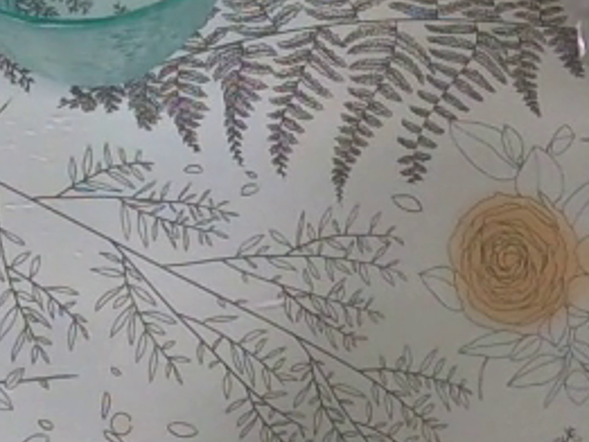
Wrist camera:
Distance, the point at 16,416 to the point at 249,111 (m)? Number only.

0.105

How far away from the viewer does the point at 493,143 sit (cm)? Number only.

26.6

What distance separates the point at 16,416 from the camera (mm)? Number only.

236

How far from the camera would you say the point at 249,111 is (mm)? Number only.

254

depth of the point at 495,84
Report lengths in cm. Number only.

26.8

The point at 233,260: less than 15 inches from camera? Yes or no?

yes

